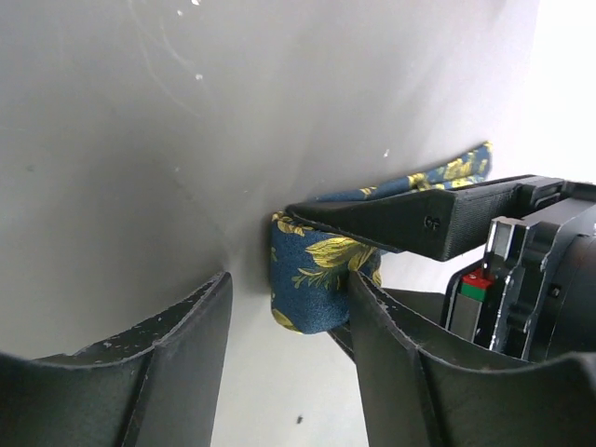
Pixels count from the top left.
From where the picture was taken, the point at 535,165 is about 26.2 in away.
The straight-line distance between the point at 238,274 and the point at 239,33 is 3.7 in.
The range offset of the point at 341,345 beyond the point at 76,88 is 2.5 in.
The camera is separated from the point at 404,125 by 9.6 in.
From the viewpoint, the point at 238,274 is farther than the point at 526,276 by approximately 1.9 in.
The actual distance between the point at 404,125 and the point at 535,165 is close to 22.1 in.
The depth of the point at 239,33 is 4.9 in.
